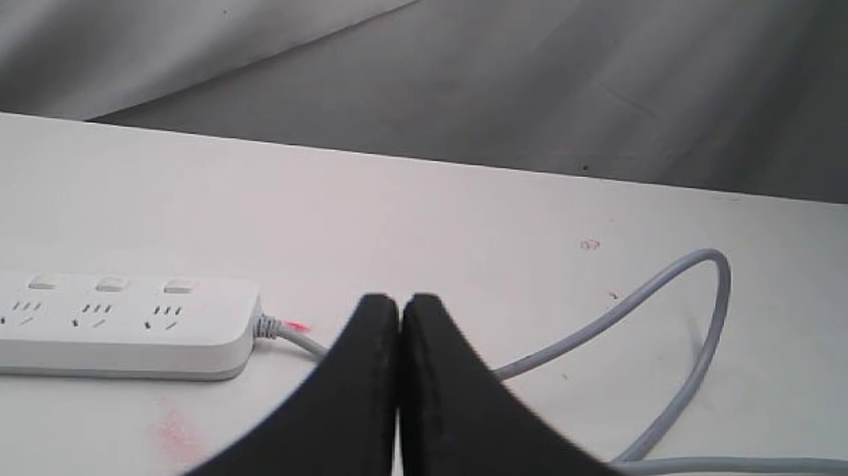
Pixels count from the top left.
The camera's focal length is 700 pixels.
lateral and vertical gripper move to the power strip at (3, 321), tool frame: 0.221m left; 0.142m down
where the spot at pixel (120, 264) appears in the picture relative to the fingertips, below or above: above
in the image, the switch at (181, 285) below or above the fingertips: above
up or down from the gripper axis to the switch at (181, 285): down
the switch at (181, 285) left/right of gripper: left
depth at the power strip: 0.407m
